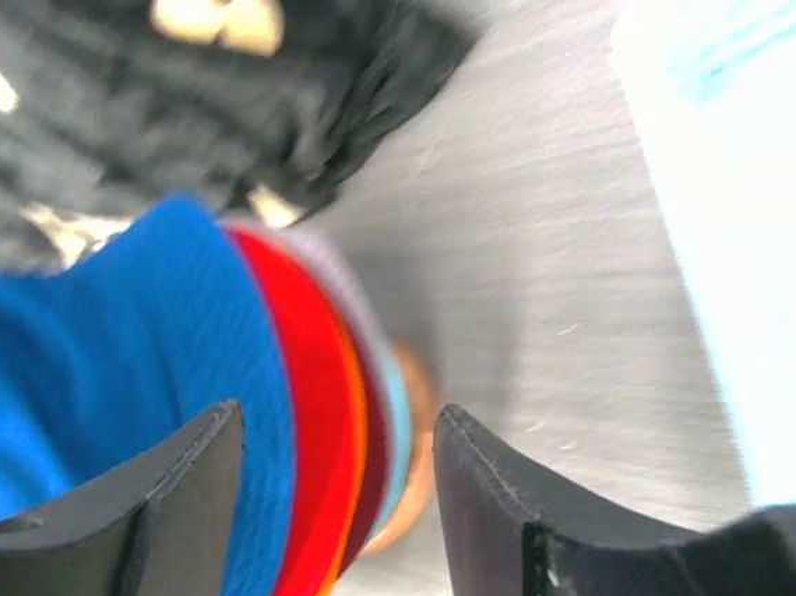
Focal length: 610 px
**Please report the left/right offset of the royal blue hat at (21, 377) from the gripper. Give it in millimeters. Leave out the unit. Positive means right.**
-110

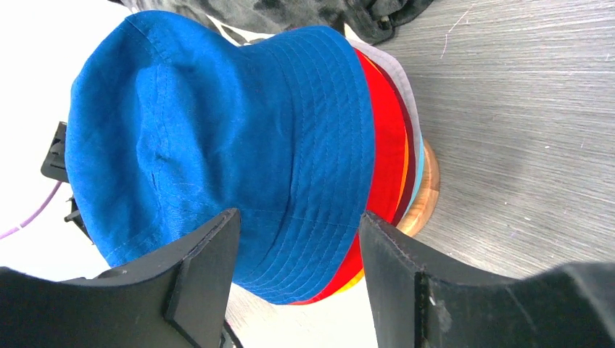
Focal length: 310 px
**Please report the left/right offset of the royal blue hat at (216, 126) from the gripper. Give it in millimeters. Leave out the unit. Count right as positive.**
-44

